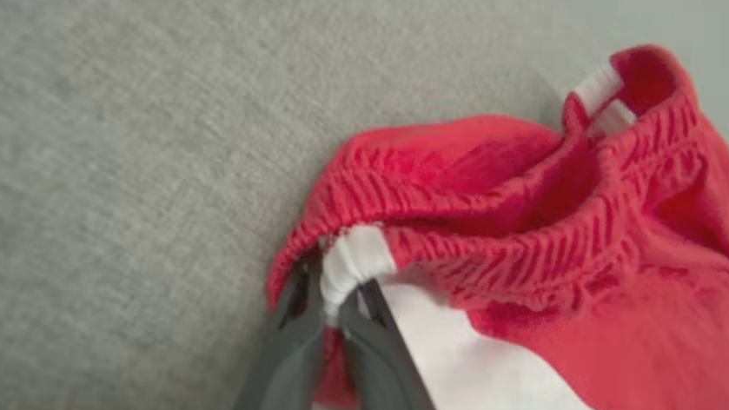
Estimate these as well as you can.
Q: Measure point [28, 79] to point [654, 105], straight line. I need it in inches.
A: approximately 7.6in
Q: Say the depth of point [390, 138]. I need it in inches.
A: approximately 4.8in
Q: Is the separation between point [28, 79] and the camera under 6in?
A: yes
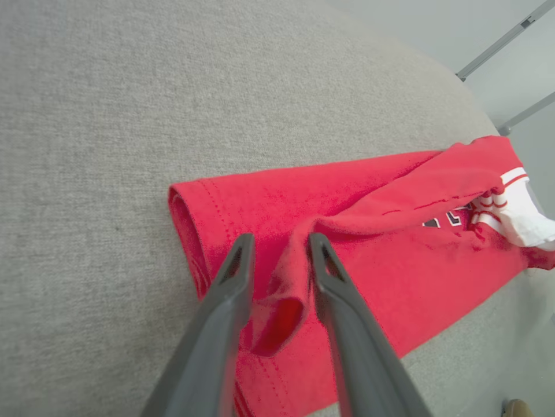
Q: Measure the garment at [380, 243] to point [434, 244], straight line. I need it in inches.
A: approximately 2.5in
Q: Say the depth of the garment at [380, 243]. I need it in inches.
A: approximately 7.5in
Q: Is the separation between point [489, 53] and the camera under 20in?
A: no
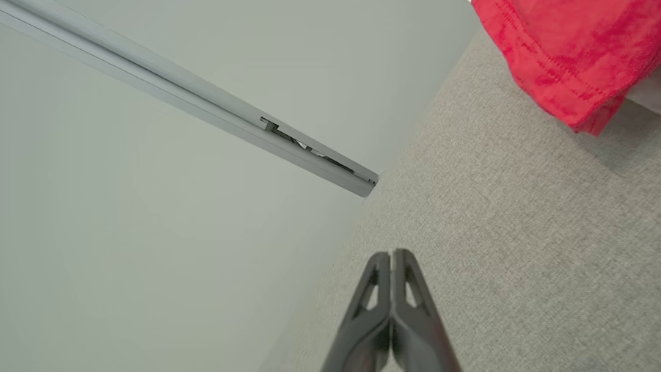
Q: Measure point [632, 309] to point [508, 346], straight line. I need it in inches.
A: approximately 2.5in
Q: Say the depth of point [571, 312]. I need it in inches.
A: approximately 5.7in
Q: Is the separation between point [632, 309] and the camera under 10in?
A: yes
